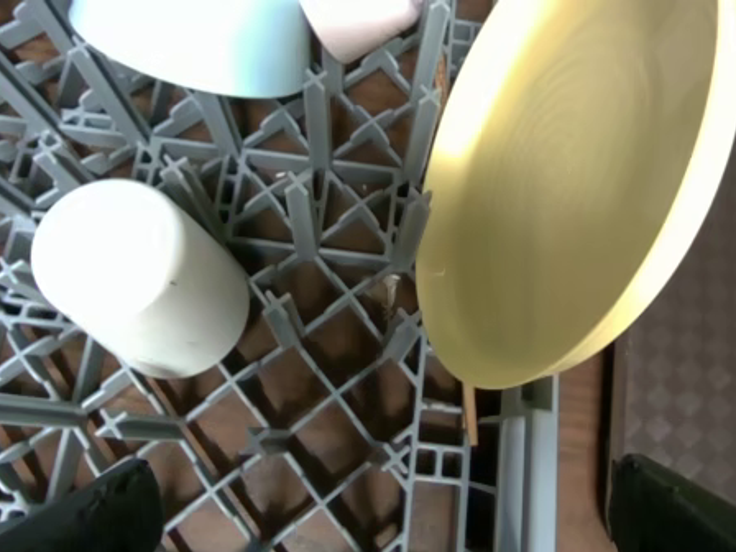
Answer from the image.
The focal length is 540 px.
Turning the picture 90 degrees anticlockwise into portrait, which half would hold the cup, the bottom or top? bottom
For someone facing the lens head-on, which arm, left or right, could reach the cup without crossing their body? right
